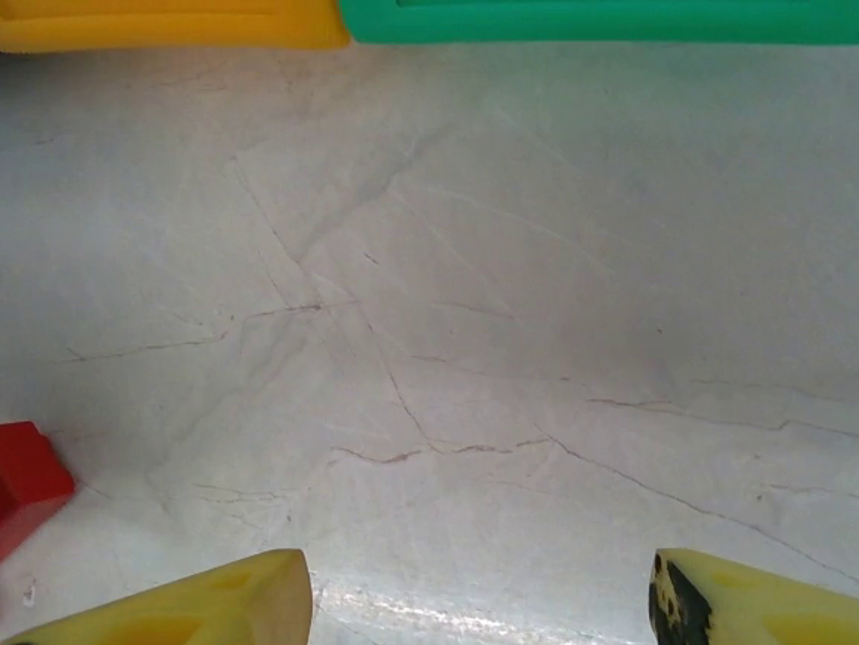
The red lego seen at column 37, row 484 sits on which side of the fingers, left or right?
left
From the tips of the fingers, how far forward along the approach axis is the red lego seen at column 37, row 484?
88mm
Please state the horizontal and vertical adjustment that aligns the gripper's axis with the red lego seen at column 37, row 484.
left by 148mm and down by 52mm
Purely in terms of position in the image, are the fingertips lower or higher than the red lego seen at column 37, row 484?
lower
